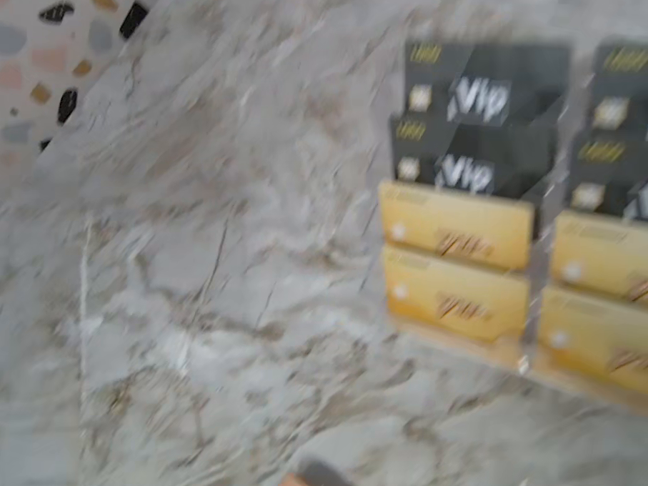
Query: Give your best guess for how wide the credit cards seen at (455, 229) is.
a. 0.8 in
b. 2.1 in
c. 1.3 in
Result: c
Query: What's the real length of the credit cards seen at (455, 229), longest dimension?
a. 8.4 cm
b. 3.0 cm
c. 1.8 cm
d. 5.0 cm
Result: a
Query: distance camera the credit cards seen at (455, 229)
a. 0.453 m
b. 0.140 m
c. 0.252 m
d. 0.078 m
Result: c
